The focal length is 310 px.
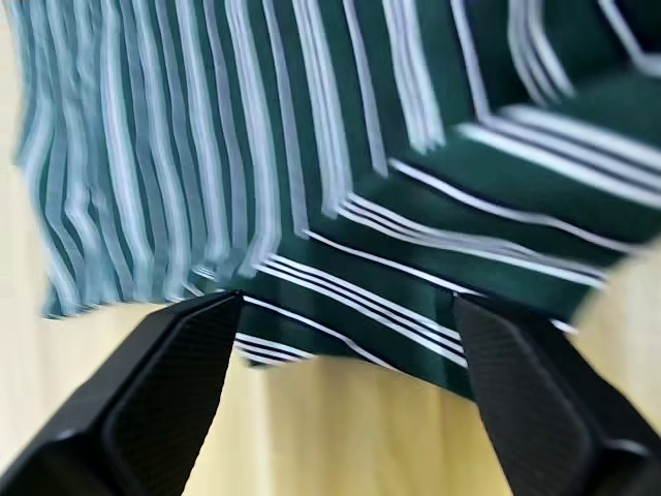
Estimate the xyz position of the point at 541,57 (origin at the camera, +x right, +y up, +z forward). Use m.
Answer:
(0.061, 0.063, 0.093)

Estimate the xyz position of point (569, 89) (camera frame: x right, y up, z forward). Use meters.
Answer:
(0.068, 0.052, 0.091)

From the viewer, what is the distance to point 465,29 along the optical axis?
99 mm

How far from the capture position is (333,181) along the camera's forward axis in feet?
0.38

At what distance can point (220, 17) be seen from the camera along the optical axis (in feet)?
0.48

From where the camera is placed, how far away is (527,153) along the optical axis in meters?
0.09

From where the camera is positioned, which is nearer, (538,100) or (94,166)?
(538,100)

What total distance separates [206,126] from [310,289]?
0.352 feet

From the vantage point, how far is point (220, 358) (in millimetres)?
84

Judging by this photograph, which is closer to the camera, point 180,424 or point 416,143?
point 180,424

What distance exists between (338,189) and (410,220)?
0.03m

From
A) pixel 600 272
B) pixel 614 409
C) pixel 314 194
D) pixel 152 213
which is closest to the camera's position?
pixel 614 409

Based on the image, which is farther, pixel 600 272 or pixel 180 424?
pixel 600 272

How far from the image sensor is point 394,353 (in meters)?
0.11

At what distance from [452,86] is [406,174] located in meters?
0.03

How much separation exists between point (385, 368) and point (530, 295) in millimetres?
51

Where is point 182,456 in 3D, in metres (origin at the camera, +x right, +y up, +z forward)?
(-0.032, -0.040, 0.066)

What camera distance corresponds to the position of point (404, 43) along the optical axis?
0.11 metres

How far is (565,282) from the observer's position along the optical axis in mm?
91

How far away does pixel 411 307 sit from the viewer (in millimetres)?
100

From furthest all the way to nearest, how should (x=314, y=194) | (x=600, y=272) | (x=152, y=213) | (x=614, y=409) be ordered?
(x=152, y=213) > (x=314, y=194) > (x=600, y=272) > (x=614, y=409)

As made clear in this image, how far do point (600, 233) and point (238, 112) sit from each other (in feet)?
0.48

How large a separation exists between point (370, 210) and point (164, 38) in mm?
164
